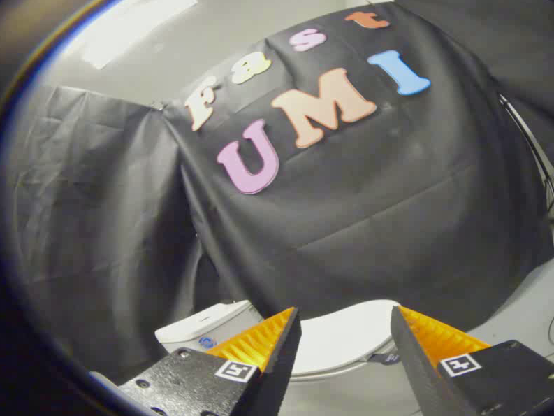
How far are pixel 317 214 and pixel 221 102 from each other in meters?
0.878

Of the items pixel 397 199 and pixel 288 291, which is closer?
pixel 397 199

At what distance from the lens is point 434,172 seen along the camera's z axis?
0.573 metres

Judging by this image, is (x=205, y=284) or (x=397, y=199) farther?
(x=205, y=284)

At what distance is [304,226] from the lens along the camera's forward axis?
79.9 cm

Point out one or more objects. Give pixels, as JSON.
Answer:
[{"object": "white tank", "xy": [208, 327]}, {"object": "bowl", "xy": [341, 399]}, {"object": "pale floor", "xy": [536, 302]}]

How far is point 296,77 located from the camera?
0.862 meters

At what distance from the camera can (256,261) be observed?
896 millimetres

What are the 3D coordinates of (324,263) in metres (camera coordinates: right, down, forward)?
(0.160, 0.223, 0.759)

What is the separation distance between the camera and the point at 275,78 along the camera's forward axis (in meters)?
0.911

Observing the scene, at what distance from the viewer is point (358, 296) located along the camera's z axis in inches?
27.36

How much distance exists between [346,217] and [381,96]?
0.535 m

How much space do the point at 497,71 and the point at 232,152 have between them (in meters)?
1.264

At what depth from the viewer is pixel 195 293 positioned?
2.510 feet

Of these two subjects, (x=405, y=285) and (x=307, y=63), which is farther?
(x=307, y=63)

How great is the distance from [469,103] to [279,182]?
80.7 centimetres

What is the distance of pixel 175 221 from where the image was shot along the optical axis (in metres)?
0.954

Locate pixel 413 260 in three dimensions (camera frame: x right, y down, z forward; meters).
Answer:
(0.425, 0.198, 0.603)
